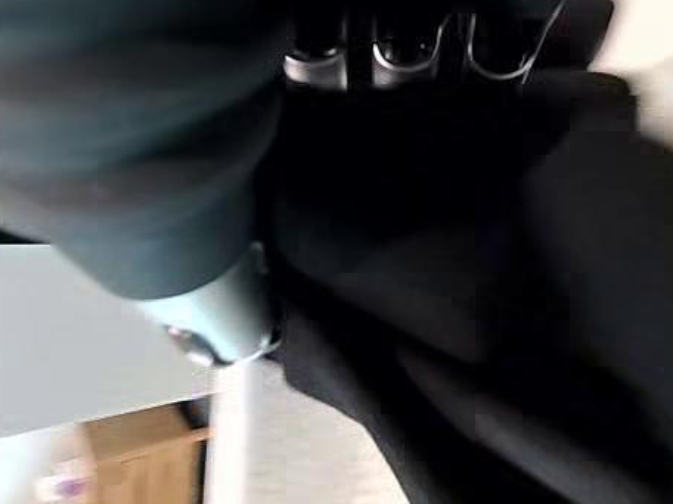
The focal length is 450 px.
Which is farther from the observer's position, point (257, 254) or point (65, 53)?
point (257, 254)

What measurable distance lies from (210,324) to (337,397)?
0.104ft

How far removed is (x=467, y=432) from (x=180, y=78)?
0.080 metres

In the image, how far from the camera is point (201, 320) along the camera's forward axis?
3.53 inches

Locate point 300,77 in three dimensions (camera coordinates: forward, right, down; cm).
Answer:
(8.8, -0.7, -3.4)

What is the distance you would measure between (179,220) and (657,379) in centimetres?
9.0

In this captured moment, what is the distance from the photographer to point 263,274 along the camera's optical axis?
94 millimetres

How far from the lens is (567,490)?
0.079 metres

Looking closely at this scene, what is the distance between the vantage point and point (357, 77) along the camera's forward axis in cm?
8.7

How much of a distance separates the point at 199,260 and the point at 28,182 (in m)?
0.026

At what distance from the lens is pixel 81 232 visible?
6.6 cm

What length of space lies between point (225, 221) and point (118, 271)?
0.020 meters

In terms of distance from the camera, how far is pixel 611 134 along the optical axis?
10.0 cm

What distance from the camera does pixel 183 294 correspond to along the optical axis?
8.2 cm

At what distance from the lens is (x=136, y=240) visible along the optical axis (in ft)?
0.227

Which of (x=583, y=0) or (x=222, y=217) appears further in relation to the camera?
(x=583, y=0)

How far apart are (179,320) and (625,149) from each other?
0.104 meters

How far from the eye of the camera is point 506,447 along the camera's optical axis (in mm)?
84

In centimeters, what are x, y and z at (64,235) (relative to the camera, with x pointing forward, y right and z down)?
(6.7, -3.9, -0.2)

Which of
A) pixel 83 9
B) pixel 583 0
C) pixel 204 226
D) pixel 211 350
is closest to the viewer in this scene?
pixel 83 9

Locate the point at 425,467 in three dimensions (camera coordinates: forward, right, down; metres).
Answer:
(0.087, 0.018, 0.043)

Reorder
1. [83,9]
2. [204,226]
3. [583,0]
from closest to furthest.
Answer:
[83,9] < [204,226] < [583,0]
